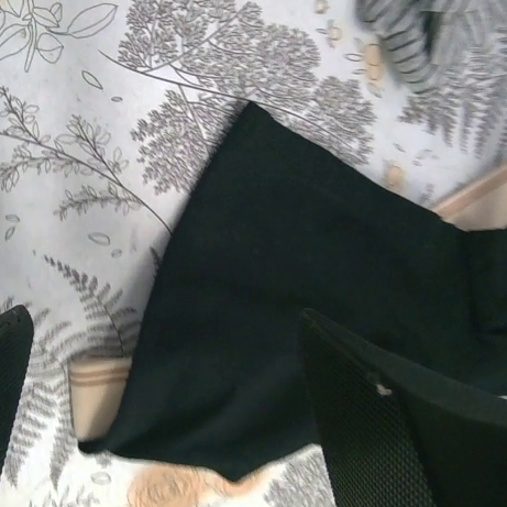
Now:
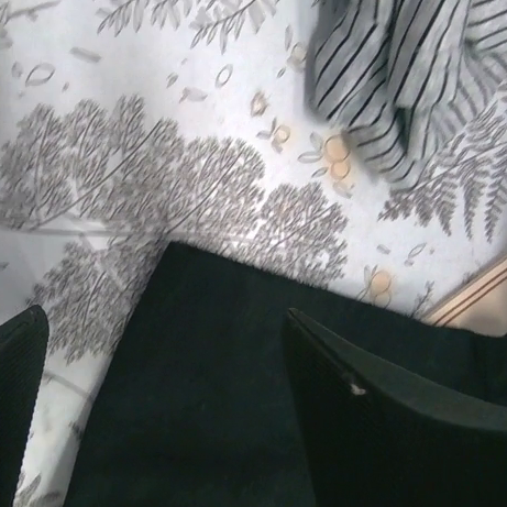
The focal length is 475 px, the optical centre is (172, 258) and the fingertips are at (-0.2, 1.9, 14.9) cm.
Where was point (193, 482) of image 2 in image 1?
[244, 309]
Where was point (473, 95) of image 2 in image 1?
[484, 21]
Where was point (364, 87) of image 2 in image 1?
out of view
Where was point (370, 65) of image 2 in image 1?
out of view
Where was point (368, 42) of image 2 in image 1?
out of view
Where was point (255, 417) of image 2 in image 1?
[294, 266]
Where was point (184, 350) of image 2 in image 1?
[246, 200]
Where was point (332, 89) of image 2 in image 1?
out of view
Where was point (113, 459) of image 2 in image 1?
[185, 281]
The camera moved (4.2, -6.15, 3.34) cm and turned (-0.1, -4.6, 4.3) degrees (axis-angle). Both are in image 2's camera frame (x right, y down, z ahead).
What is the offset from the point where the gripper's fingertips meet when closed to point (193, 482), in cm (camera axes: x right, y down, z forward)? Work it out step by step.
In image 1: (244, 309)
Lens distortion: small
Corrected for the turn = (244, 309) rotated by (0.1, 4.6, -4.3) degrees = (287, 302)
Parallax in y = 302 - 482 = -180 px
Pixels from centre = 302 - 258 = 44 px
Depth = (focal length * move down - pixels from centre * move ahead) / parallax = (475 * (-6.15) - 44 * 3.34) / (-180) = (-2921.25 - 146.96) / (-180) = -3068.21 / (-180) = 17.0 cm
Right of the camera = (x - centre x) * depth / focal length = (193 - 172) * 17.0 / 475 = 0.8 cm
Down from the camera = (y - centre y) * depth / focal length = (482 - 258) * 17.0 / 475 = 8.0 cm
Offset = (right, down, depth) - fingertips = (0.8, 8.0, 17.0) - (-0.2, 1.9, 14.9) = (1.0, 6.1, 2.1) cm
Between the fingers? no
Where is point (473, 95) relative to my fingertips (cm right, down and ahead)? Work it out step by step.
In image 1: (484, 21)
Lens distortion: small
Corrected for the turn = (484, 21) rotated by (0.1, 4.6, -4.3) degrees = (522, -19)
Parallax in y = -19 - 95 = -114 px
Pixels from centre = -19 - 258 = -277 px
Depth = (focal length * move down - pixels from centre * move ahead) / parallax = (475 * (-6.15) - (-277) * 3.34) / (-114) = (-2921.25 - (-925.18)) / (-114) = -1996.07 / (-114) = 17.5 cm
Right of the camera = (x - centre x) * depth / focal length = (473 - 172) * 17.5 / 475 = 11.1 cm
Down from the camera = (y - centre y) * depth / focal length = (95 - 258) * 17.5 / 475 = -6.0 cm
Offset = (right, down, depth) - fingertips = (11.1, -6.0, 17.5) - (-0.2, 1.9, 14.9) = (11.3, -7.9, 2.6) cm
Between the fingers? no
